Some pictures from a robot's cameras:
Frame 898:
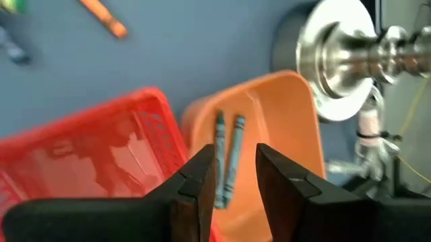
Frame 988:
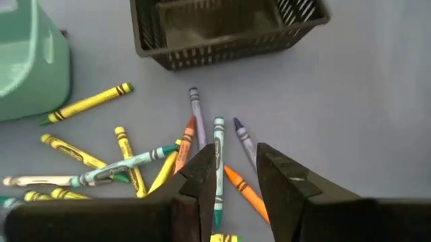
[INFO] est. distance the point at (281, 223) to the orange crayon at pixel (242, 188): 10.7 cm
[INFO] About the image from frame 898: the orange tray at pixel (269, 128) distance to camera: 21.9 cm
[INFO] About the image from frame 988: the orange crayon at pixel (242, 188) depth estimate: 18.2 cm
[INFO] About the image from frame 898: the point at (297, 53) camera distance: 19.3 cm
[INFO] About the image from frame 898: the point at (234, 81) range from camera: 20.4 cm
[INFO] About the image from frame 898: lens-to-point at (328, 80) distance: 20.3 cm
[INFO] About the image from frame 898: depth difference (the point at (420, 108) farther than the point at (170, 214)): 215.2 cm
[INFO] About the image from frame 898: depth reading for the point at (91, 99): 15.3 cm
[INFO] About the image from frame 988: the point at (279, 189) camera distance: 7.7 cm
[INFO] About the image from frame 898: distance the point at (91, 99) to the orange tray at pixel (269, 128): 15.7 cm
